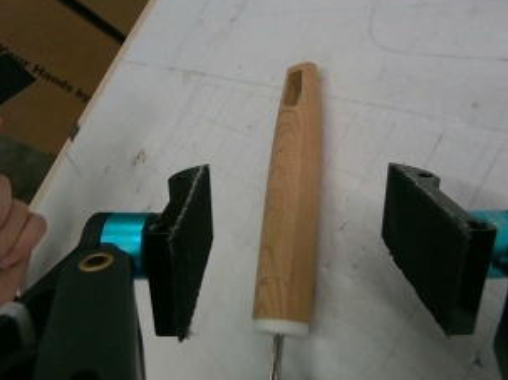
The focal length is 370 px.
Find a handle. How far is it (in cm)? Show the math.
Position in the image: (287, 248)
Edges: (267, 196), (318, 200)
Size in the image = sqrt((318 - 267)**2 + (200 - 196)**2) = 51 px
Real size ~ 2.0 cm
Depth = focal length * real size / size in the image = 370 * 2.0 / 51 = 14.5 cm
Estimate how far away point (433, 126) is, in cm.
13.1
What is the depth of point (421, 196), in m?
0.079
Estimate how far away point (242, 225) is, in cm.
17.7
